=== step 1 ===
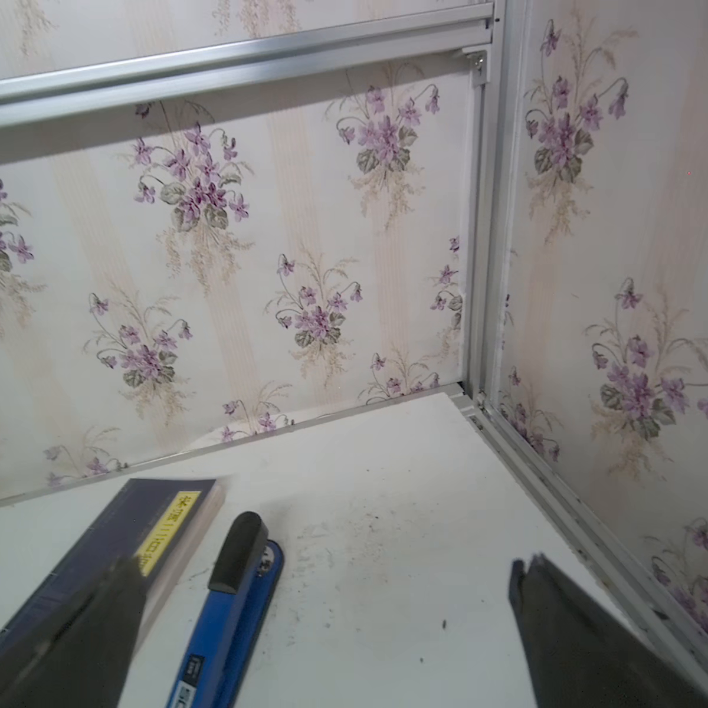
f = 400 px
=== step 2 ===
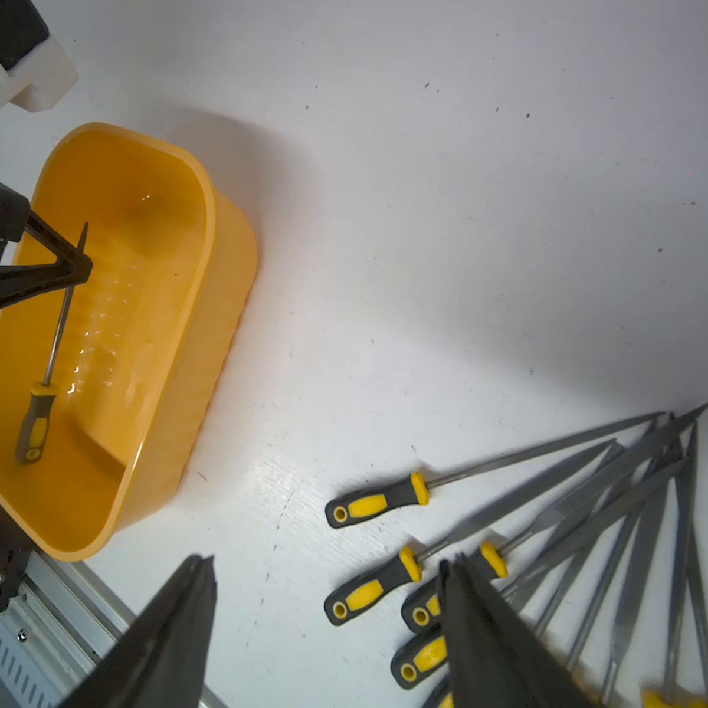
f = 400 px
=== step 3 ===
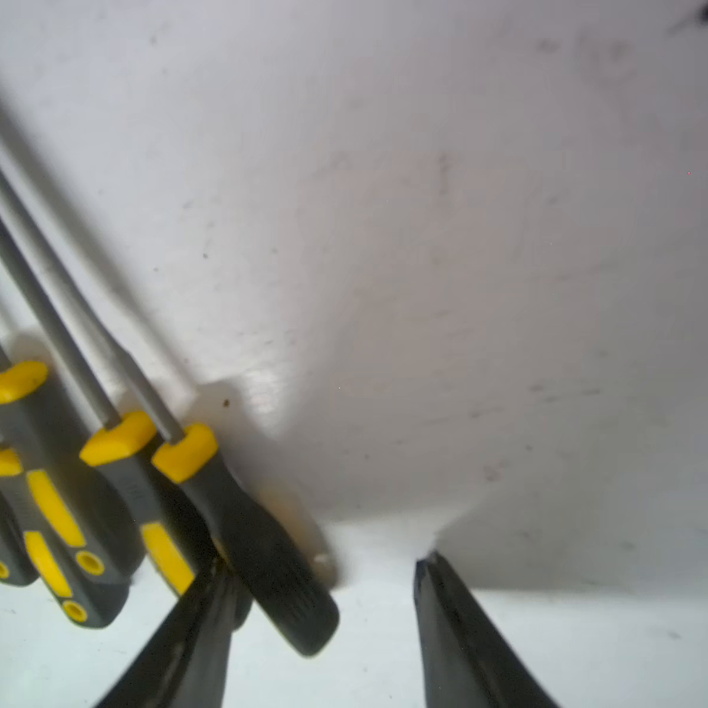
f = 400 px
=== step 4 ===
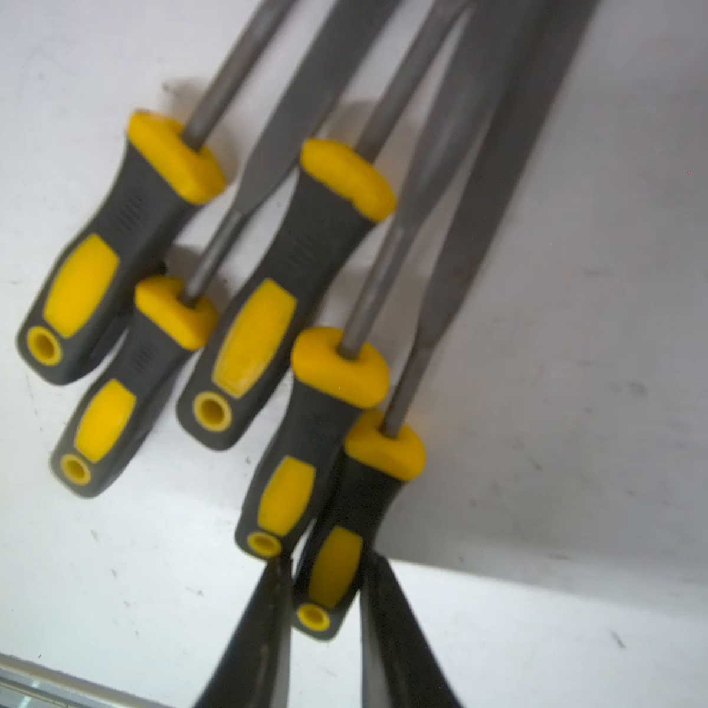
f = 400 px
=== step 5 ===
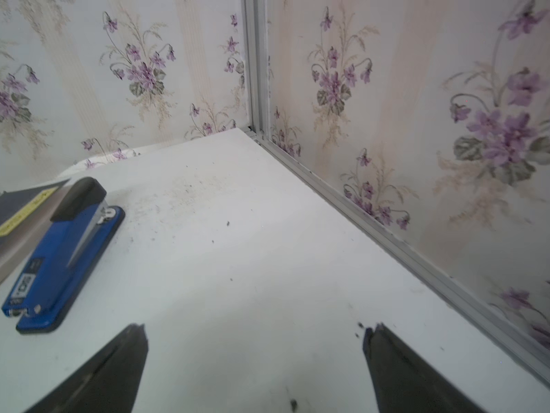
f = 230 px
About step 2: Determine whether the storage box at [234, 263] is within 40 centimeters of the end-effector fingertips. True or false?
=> true
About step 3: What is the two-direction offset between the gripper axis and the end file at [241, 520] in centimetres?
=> 1.9 centimeters to the left, then 1.3 centimeters up
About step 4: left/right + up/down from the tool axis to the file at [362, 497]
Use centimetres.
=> 0.8 centimeters to the right, then 2.8 centimeters up
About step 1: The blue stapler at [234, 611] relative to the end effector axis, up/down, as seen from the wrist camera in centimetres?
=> 21.4 centimeters down
